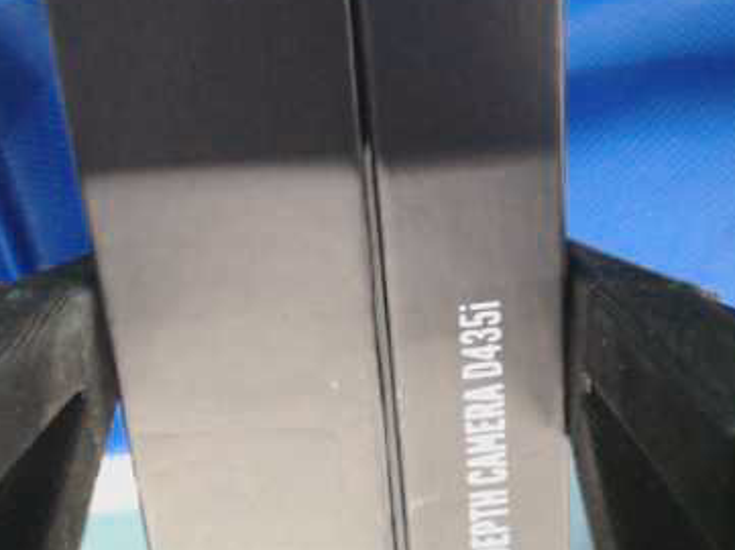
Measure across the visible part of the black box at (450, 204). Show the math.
Actual size ≈ 2.0 cm
Edges: (380, 206), (561, 203)
Size in pixels = √((561 - 380)² + (206 - 203)²) = 181 px
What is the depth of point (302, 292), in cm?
14.4
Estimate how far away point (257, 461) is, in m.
0.153
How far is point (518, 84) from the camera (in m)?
0.133
